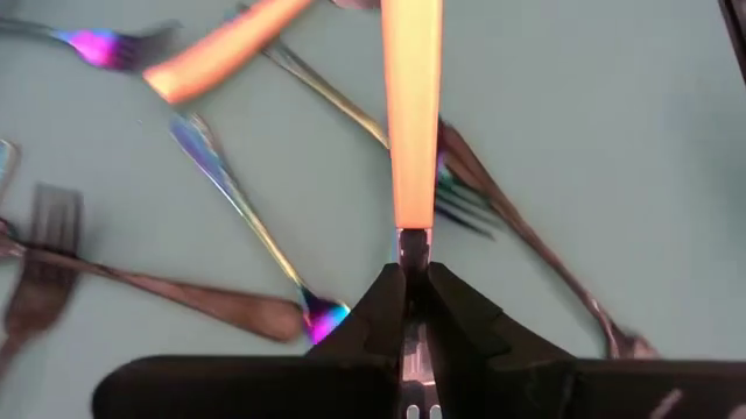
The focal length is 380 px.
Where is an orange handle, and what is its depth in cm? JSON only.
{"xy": [182, 77], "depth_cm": 19.5}
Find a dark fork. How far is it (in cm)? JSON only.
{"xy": [48, 281], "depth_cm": 17.3}
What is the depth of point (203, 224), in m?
0.190
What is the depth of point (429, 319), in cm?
9.0
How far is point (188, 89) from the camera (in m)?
0.196
